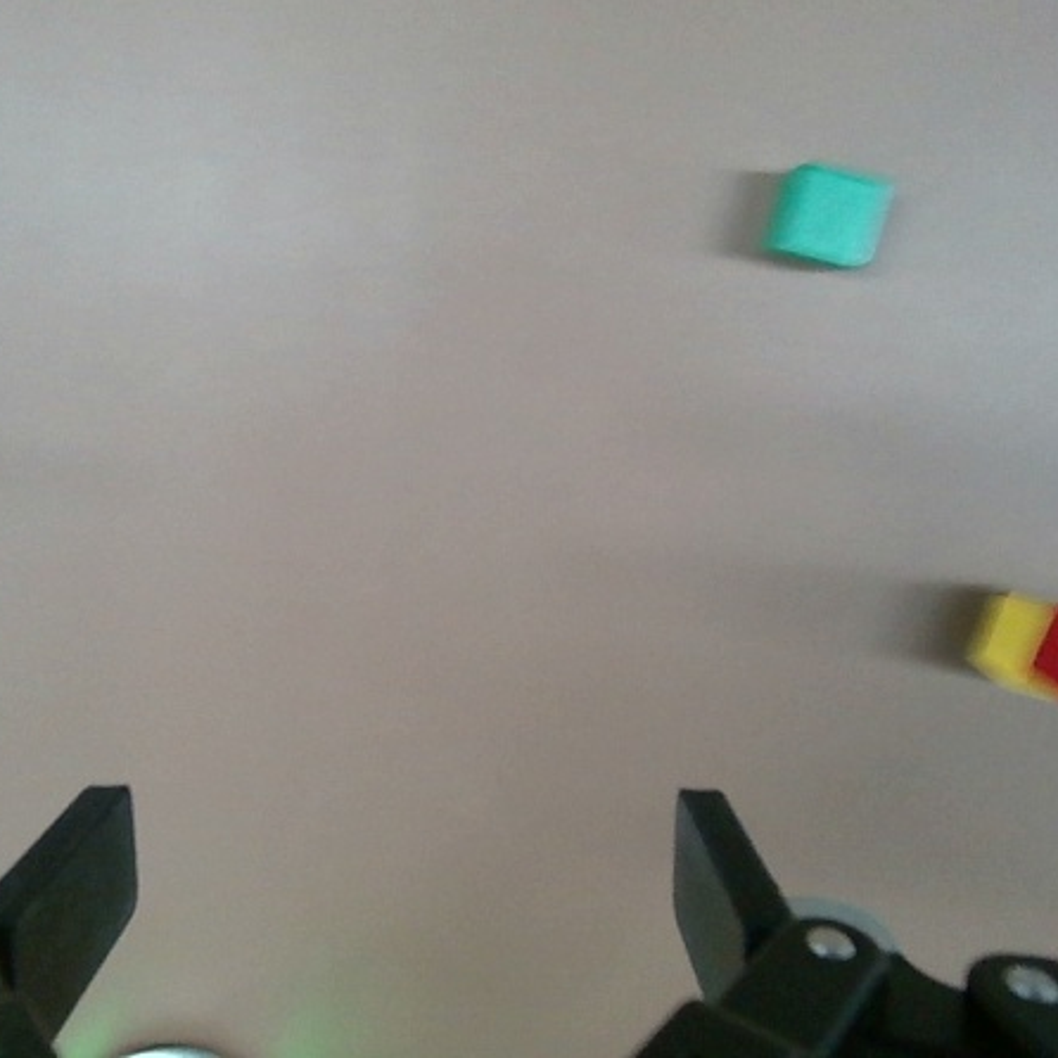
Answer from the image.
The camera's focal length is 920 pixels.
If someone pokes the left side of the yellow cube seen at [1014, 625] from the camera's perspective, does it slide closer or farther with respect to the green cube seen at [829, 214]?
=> Farther
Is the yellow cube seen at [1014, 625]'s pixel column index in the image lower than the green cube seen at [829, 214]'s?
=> No
